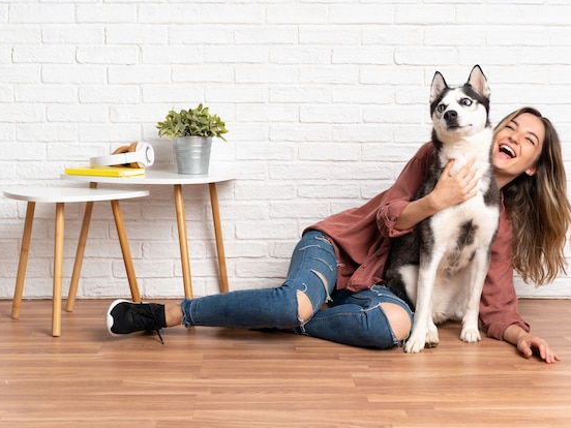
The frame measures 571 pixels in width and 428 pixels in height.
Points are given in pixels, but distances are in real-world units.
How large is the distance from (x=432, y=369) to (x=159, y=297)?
4.44 ft

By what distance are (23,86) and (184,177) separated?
0.82 metres

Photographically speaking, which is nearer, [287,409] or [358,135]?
[287,409]

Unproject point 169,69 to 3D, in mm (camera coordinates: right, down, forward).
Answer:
(-463, -575, 2949)

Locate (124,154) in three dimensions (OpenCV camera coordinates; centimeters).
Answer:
(-58, -22, 268)

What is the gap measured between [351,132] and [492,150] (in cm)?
79

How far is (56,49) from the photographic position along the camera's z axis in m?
2.94

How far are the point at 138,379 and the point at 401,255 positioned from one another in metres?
0.93

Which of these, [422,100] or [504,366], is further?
[422,100]

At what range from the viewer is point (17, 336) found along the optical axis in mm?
2440

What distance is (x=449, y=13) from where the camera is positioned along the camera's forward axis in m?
2.91

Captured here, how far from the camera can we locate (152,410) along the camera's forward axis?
1.76 meters

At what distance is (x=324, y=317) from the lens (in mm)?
2354

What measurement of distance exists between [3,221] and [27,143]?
33 cm

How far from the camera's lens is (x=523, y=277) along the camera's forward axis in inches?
104

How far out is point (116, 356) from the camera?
2.20 metres

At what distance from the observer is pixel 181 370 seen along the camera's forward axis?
206 cm

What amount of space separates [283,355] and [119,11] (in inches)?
61.0

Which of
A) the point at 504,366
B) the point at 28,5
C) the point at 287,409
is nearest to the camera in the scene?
the point at 287,409

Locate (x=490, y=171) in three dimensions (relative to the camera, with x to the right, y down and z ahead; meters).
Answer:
(0.64, -0.13, 2.28)

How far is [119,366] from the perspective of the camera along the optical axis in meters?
2.10

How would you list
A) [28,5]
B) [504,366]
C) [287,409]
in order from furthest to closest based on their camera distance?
[28,5], [504,366], [287,409]

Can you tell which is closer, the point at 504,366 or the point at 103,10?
the point at 504,366
